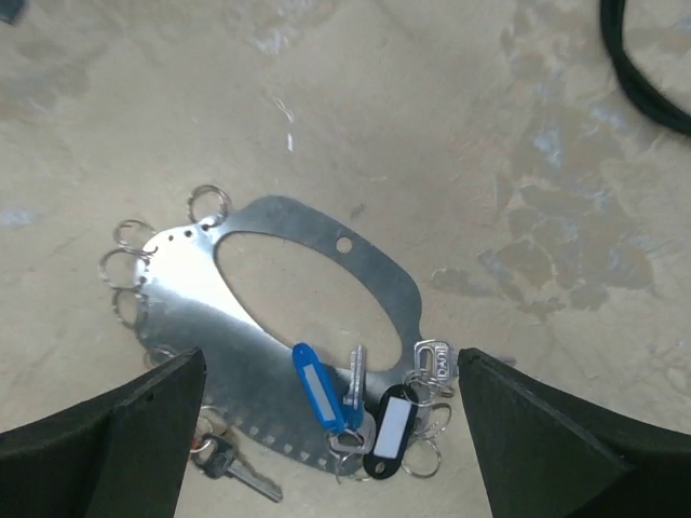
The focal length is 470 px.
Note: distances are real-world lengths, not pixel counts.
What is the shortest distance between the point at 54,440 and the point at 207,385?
18.3cm

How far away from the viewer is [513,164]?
25.4cm

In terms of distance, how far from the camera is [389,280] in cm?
25.1

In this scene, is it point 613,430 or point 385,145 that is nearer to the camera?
point 613,430

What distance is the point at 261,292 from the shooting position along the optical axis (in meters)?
0.253

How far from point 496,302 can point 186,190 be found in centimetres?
17.9

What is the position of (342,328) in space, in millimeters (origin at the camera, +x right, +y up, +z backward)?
(-2, -37, -250)

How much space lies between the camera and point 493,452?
0.117m

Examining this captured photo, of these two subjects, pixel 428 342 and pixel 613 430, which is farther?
pixel 428 342

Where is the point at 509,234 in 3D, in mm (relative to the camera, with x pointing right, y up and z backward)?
(87, 13, -251)

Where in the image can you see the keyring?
(195, 281)

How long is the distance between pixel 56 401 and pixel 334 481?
0.158 metres

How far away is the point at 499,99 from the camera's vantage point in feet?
0.842

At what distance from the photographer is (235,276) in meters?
0.254

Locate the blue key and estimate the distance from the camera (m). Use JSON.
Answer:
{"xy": [316, 386], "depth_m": 0.234}

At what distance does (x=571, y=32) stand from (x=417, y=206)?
0.422 ft

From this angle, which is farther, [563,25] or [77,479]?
[563,25]

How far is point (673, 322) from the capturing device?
9.68 inches

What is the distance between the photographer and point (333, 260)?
0.253m
